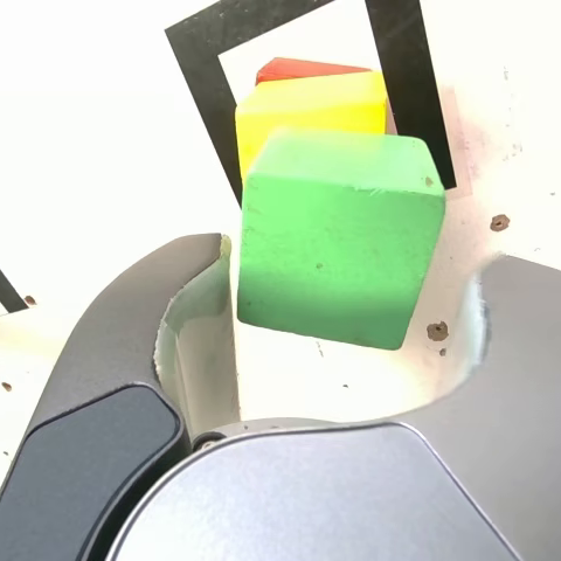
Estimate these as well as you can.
### Which is closer to where the photo was taken from, the green cube at (343,207) or the yellow cube at (343,102)?
the green cube

### open gripper how much for the green cube at (343,207) (cm)? Round it.
approx. 4 centimetres

